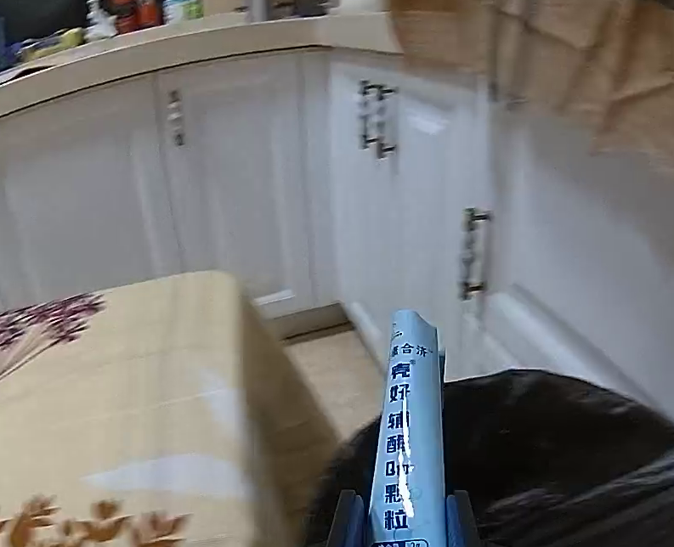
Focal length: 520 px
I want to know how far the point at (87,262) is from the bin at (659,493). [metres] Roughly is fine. 1.11 metres
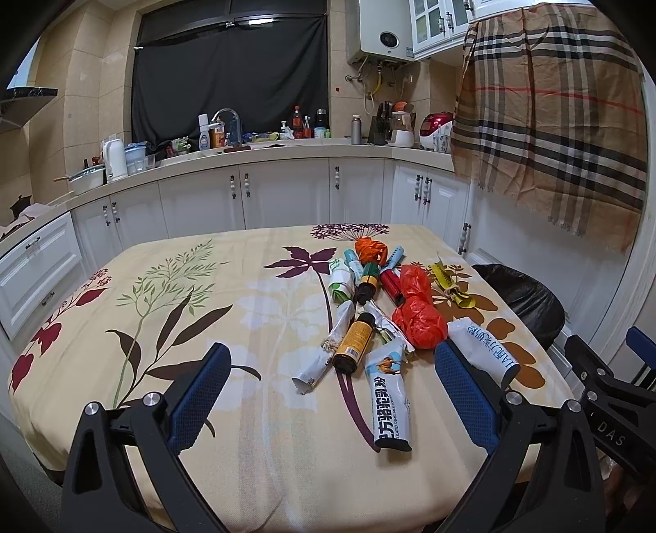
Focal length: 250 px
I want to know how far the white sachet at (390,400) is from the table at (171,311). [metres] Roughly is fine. 0.28 metres
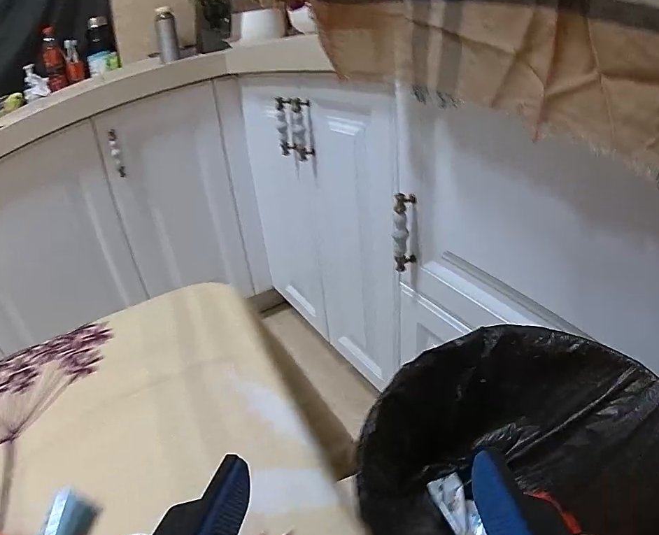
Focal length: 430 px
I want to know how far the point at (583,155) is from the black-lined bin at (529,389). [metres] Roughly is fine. 0.22 metres
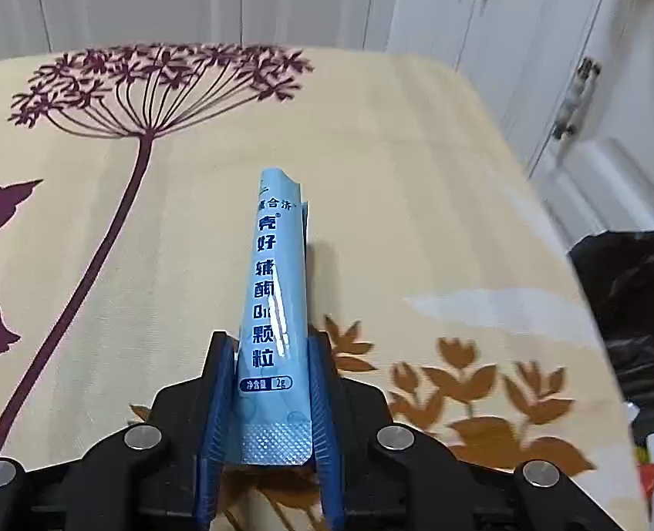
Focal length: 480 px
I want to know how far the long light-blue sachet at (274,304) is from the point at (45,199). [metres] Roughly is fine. 0.12 metres
